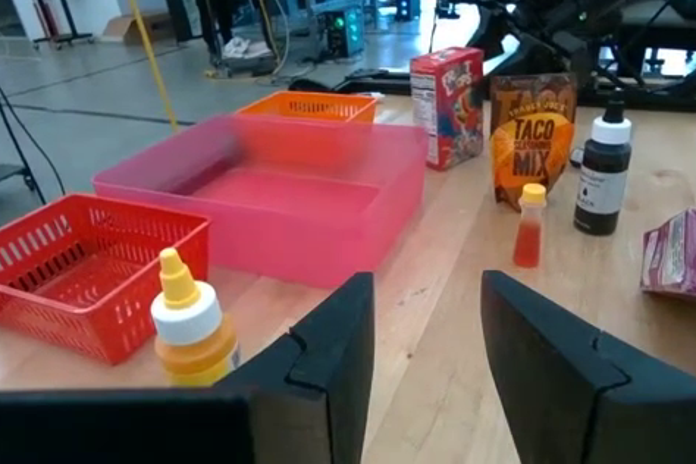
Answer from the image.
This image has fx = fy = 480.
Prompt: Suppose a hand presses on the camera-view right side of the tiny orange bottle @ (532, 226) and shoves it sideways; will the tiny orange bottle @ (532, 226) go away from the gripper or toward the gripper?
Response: toward the gripper

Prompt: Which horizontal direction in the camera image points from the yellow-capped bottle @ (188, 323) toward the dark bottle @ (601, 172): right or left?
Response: right

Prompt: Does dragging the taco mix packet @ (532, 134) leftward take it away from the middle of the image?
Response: no

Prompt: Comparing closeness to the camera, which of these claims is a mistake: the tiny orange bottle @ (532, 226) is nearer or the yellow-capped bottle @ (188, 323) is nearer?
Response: the tiny orange bottle is nearer

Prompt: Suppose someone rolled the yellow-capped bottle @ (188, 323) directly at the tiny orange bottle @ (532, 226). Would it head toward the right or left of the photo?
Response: right

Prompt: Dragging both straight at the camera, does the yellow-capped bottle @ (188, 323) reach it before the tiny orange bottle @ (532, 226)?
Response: yes

